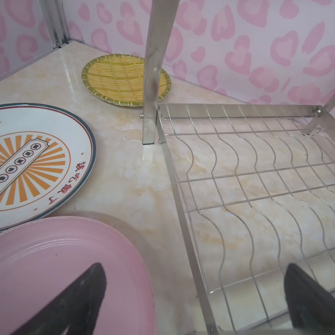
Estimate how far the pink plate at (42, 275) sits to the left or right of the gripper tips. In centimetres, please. 15.5 centimeters to the left
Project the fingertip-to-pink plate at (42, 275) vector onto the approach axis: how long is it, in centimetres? 6.8 centimeters
